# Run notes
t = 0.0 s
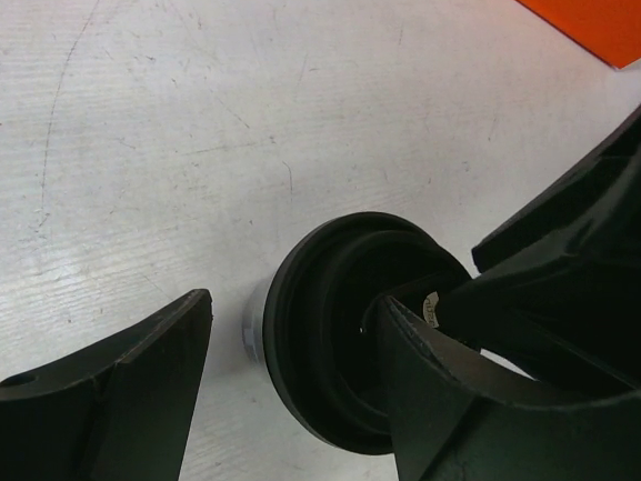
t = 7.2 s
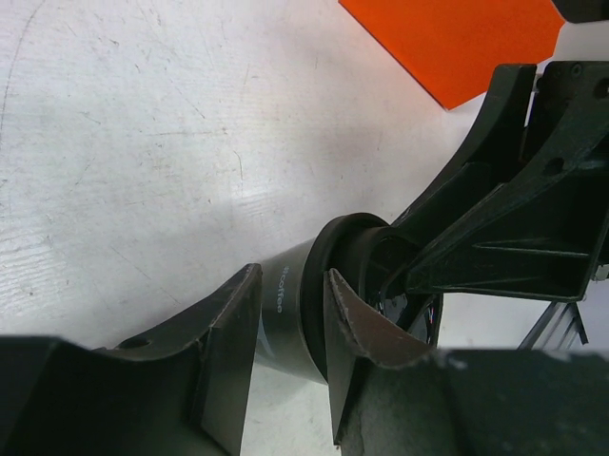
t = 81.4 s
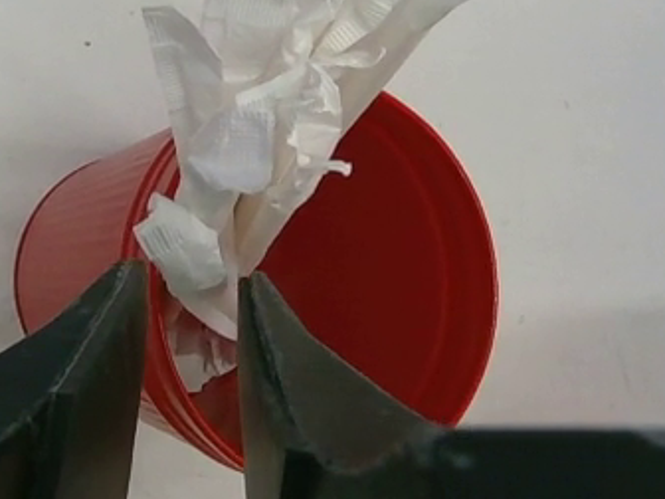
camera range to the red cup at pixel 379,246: 26 centimetres
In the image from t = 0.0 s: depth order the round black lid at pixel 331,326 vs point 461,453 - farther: the round black lid at pixel 331,326
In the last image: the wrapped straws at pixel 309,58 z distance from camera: 13 centimetres
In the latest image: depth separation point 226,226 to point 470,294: 10 centimetres
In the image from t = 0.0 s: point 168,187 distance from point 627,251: 21 centimetres
